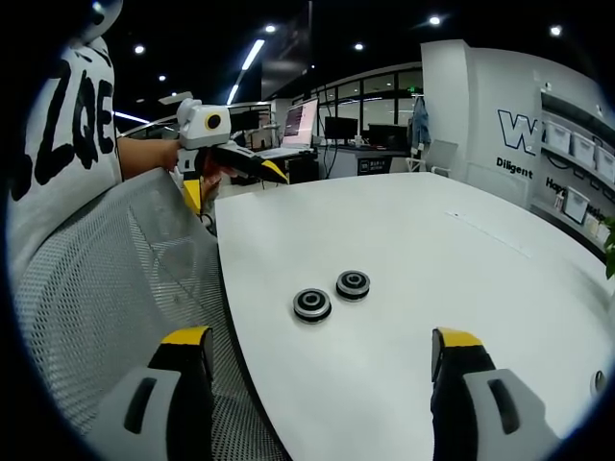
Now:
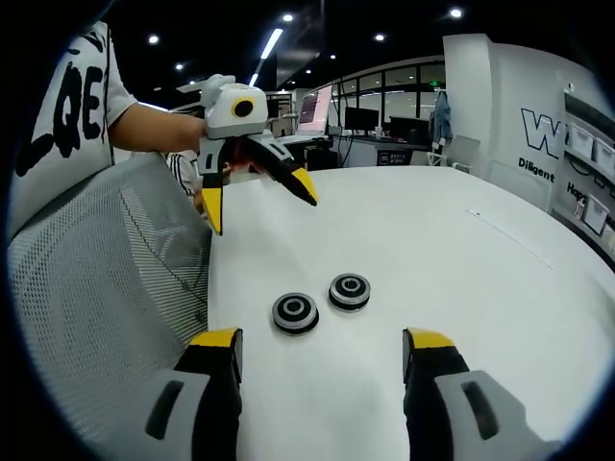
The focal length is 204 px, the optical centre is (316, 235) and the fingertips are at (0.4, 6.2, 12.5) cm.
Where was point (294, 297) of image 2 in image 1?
[310, 291]
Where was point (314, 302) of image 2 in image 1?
[327, 294]
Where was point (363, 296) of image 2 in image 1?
[364, 287]
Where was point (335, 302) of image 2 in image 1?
[342, 293]
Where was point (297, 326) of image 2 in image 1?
[315, 315]
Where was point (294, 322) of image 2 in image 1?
[312, 311]
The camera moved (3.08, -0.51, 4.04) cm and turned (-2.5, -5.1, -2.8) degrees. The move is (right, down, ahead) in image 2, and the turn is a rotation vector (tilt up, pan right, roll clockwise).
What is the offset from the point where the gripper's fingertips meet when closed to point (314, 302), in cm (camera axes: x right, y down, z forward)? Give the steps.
Same point in image 1: (327, 294)
Lens distortion: small
Without the rotation = (327, 294) rotated by (2.5, 5.1, 2.8) degrees = (342, 286)
Shift in x = 342 - 314 = 28 px
Pixels from centre = 342 - 316 = 26 px
Depth = (focal length · move right - pixels from centre · move ahead) / shift = (204 · 3.08 - 26 · 4.04) / 28 = (628.32 - 105.04) / 28 = 523.28 / 28 = 18.7 cm
Right of the camera ≈ -0.2 cm
Down from the camera ≈ 6.3 cm
Offset = (right, down, depth) - fingertips = (-0.2, 6.3, 18.7) - (0.4, 6.2, 12.5) = (-0.6, 0.1, 6.2) cm
Would closing now pinch that exact spot? no
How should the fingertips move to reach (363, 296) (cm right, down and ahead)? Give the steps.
Same point in image 1: (364, 287)
Lens distortion: small
Without the rotation = (364, 287) rotated by (2.5, 5.1, 2.8) degrees = (381, 282)
Shift in x = 381 - 363 = 18 px
Pixels from centre = 381 - 316 = 65 px
Depth = (focal length · move right - pixels from centre · move ahead) / shift = (204 · 3.08 - 65 · 4.04) / 18 = (628.32 - 262.6) / 18 = 365.72 / 18 = 20.3 cm
Right of the camera ≈ 4.9 cm
Down from the camera ≈ 6.4 cm
Offset = (right, down, depth) - fingertips = (4.9, 6.4, 20.3) - (0.4, 6.2, 12.5) = (4.5, 0.2, 7.8) cm
Would closing now pinch that exact spot? no
